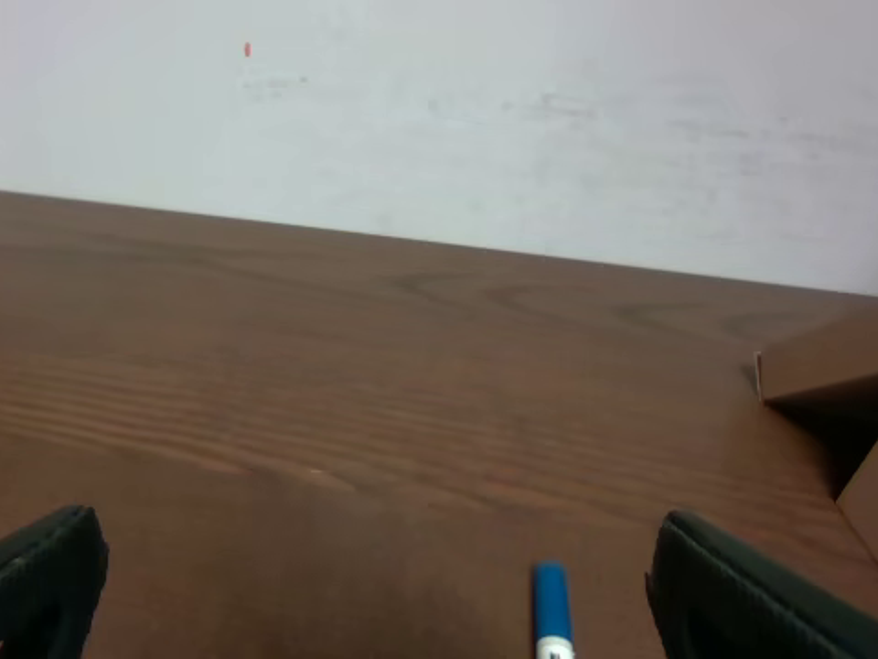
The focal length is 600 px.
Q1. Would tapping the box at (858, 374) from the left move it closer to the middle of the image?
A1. no

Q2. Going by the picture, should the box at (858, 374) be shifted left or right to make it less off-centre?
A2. left

